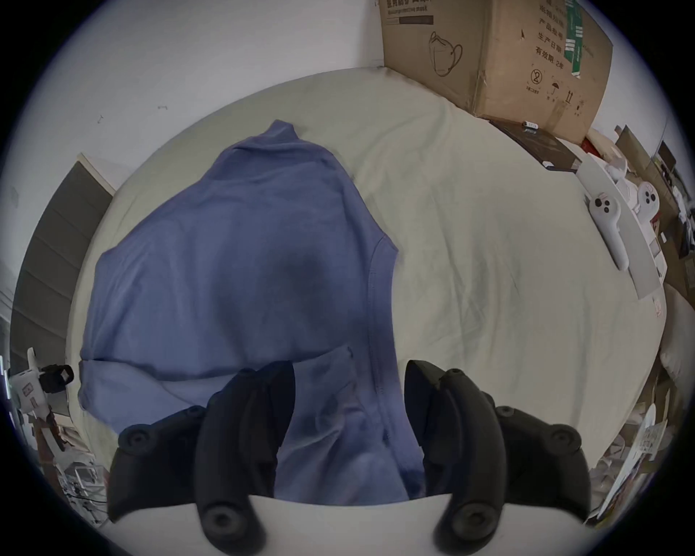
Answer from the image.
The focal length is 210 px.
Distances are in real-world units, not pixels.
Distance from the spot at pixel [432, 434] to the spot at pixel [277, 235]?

About 195 mm.

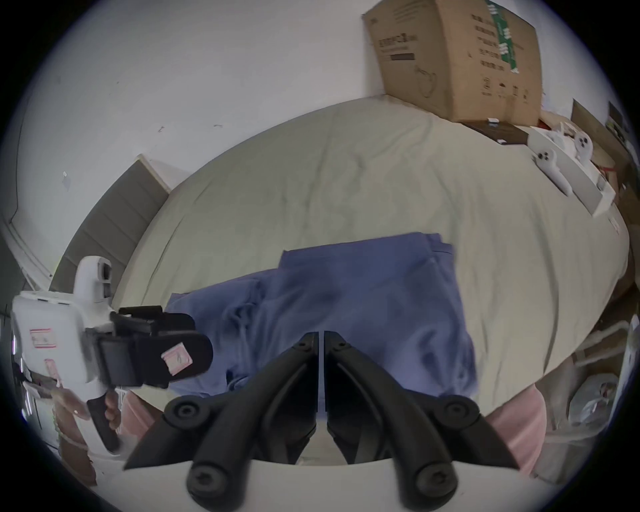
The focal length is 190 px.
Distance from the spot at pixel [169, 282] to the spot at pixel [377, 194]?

About 470 mm.

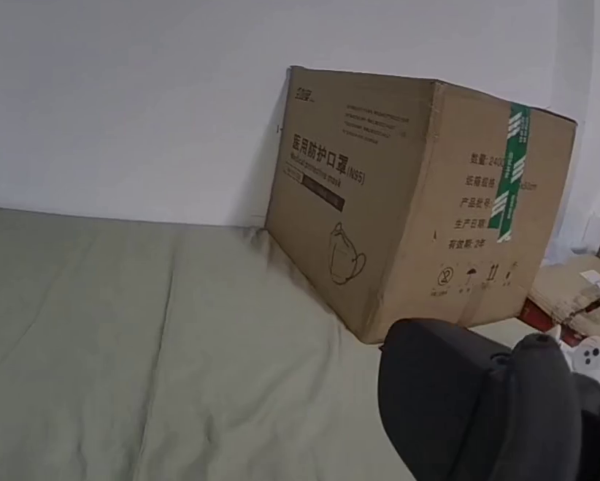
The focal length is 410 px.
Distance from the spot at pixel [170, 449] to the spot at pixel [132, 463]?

About 52 mm.

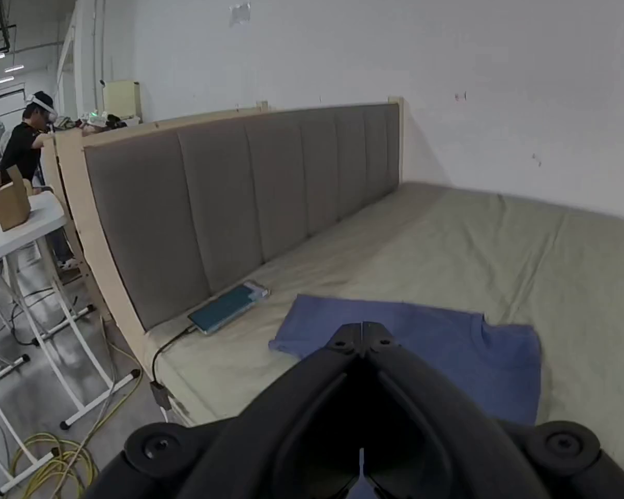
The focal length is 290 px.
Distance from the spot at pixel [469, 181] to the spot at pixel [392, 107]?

About 450 mm.

